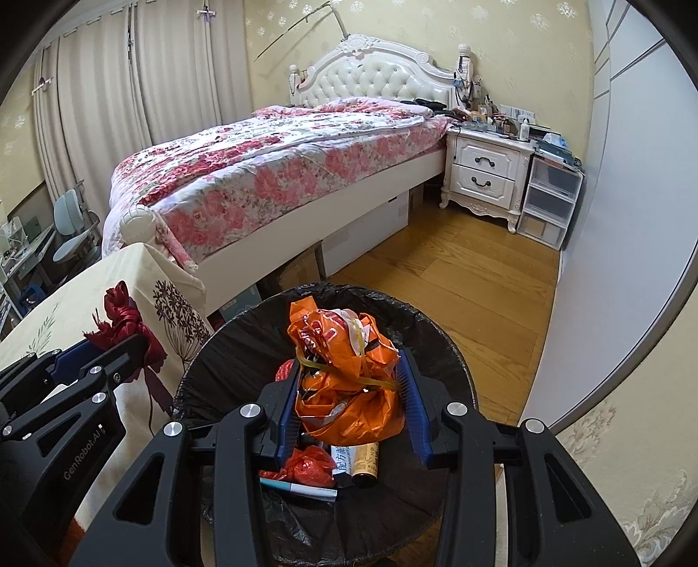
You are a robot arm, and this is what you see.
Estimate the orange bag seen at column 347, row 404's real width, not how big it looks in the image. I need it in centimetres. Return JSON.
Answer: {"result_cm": 3.3}
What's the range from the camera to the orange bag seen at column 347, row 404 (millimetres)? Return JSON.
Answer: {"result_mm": 83}
